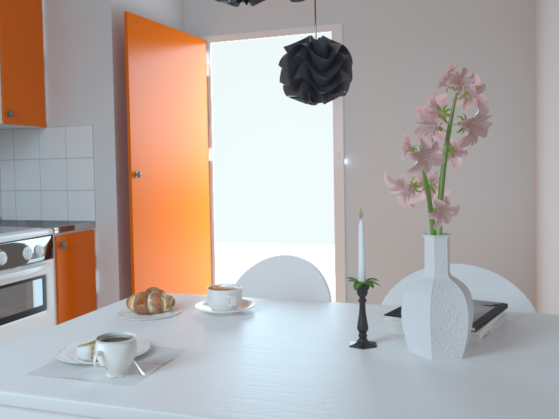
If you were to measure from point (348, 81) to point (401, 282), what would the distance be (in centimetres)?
65

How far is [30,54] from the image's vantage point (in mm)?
3394

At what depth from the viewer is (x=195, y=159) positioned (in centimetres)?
401

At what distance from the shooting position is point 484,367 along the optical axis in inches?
45.6

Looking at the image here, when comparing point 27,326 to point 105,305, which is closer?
point 27,326

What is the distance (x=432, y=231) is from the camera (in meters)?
1.23

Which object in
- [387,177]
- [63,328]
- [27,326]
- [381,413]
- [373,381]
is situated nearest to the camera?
[381,413]

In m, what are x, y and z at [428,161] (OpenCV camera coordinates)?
(0.28, -0.09, 1.17)

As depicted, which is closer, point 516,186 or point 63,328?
point 63,328

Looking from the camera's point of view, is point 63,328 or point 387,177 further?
point 63,328

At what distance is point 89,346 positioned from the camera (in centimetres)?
121

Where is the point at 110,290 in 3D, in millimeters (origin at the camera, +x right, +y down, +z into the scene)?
(-964, 466, 3487)

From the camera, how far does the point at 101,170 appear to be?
3452 mm

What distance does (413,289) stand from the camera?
1.23 metres

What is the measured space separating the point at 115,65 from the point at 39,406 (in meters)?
2.68

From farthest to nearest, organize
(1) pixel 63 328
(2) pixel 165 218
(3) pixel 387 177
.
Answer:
(2) pixel 165 218, (1) pixel 63 328, (3) pixel 387 177

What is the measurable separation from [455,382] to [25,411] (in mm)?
747

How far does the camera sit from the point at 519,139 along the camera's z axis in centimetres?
363

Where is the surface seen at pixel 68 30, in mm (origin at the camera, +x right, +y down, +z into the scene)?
(-1215, -1032, 3457)

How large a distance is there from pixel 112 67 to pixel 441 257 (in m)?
2.66

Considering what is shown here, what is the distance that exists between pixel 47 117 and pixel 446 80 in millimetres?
2900

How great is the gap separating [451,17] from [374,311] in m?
2.64

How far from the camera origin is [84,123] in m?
3.47
